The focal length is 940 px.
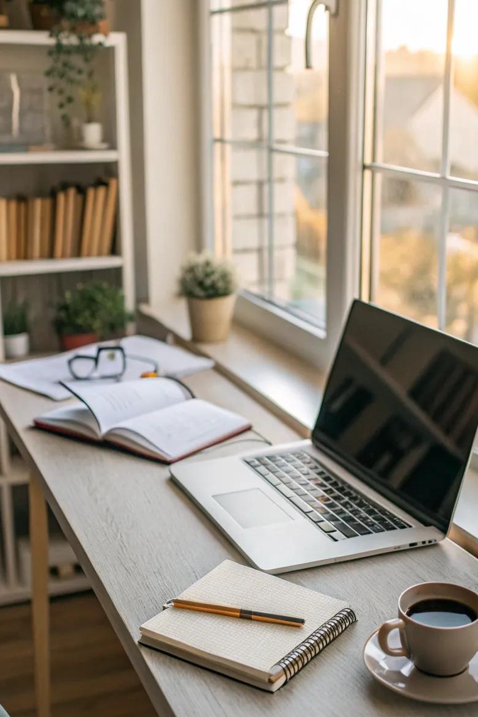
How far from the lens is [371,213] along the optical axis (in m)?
2.02

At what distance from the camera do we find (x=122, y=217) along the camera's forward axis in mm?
2788

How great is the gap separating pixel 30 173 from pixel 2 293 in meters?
0.38

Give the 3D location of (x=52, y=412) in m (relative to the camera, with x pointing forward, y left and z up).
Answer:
(1.86, 0.36, -0.11)

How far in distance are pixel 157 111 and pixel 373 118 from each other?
106 cm

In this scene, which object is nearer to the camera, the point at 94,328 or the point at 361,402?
the point at 361,402

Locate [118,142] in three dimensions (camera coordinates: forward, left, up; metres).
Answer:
(2.74, 0.35, 0.63)

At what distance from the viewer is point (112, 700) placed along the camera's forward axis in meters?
2.35

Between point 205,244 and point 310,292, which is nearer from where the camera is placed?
point 310,292

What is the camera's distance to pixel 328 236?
6.86 ft

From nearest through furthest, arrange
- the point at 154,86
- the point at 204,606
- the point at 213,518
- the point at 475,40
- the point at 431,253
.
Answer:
1. the point at 204,606
2. the point at 213,518
3. the point at 475,40
4. the point at 431,253
5. the point at 154,86

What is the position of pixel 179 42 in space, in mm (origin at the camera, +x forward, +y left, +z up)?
(2824, 179, 949)

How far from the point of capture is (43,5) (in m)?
2.63

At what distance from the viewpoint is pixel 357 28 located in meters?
1.93

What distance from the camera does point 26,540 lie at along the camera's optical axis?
2.83 metres

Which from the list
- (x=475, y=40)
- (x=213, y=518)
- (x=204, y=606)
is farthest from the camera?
(x=475, y=40)

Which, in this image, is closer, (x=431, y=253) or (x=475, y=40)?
(x=475, y=40)

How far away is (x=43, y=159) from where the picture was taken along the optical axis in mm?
2646

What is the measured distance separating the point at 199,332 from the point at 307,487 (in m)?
1.03

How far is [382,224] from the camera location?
6.66ft

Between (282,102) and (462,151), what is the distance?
2.37 feet

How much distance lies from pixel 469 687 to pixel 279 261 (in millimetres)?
1680

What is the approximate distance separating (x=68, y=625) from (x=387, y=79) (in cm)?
173
